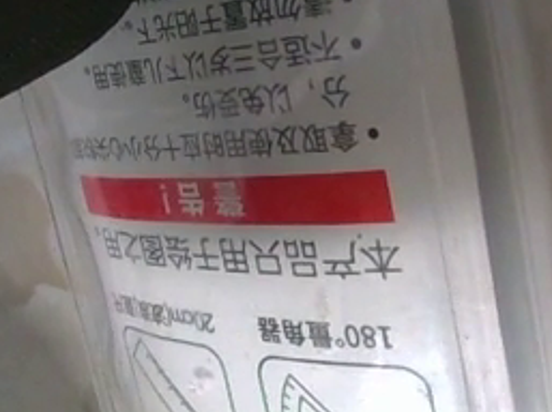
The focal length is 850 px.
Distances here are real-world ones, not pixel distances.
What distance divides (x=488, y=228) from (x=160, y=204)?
47 millimetres

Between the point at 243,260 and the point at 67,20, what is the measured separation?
3.7cm

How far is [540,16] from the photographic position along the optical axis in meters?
0.080

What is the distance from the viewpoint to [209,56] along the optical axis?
4.00 inches

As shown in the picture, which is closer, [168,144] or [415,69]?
[415,69]

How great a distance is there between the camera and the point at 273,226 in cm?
10.4

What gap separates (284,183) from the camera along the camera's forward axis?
0.101 m

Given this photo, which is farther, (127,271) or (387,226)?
(127,271)

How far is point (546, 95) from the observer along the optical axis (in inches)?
3.24

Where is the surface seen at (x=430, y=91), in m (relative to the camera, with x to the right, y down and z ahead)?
(0.016, -0.012, 0.086)

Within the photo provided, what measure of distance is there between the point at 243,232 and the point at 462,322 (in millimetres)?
30

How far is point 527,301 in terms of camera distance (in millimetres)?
92

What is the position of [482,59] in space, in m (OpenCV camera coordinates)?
(0.021, -0.015, 0.084)

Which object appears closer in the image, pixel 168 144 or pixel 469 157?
pixel 469 157

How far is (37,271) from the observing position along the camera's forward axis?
16.4 centimetres

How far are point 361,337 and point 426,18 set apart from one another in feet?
0.131

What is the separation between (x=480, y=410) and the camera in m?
0.099
